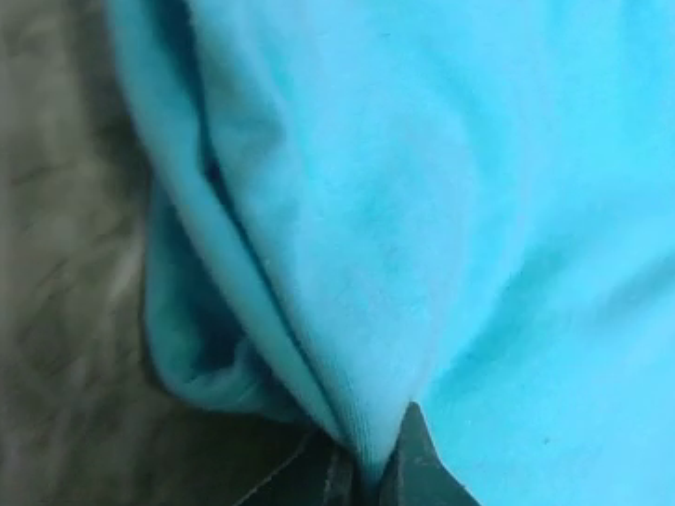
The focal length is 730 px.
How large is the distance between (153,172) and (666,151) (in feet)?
0.550

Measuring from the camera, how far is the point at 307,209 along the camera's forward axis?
12.8 centimetres

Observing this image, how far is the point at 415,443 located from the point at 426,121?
0.237 feet

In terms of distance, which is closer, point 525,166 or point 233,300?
point 233,300

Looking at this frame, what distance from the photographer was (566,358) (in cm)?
18.8

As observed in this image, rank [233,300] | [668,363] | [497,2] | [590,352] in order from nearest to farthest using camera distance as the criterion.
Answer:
1. [233,300]
2. [497,2]
3. [590,352]
4. [668,363]

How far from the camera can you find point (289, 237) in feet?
0.403

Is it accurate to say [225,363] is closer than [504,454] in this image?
Yes

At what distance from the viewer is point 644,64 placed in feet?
0.703

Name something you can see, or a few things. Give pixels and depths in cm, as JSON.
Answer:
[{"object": "t-shirt", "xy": [525, 213], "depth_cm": 18.0}]

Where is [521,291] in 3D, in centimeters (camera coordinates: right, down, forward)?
(4.7, 1.0, 18.1)

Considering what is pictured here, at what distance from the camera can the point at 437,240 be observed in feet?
0.493

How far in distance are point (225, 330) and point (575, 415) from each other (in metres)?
0.108

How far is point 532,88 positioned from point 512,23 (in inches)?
0.64

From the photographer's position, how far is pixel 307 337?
4.74 inches

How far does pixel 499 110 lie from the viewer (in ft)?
0.561

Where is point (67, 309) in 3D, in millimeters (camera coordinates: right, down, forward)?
(-43, 9, 120)

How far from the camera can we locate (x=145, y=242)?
0.130 metres
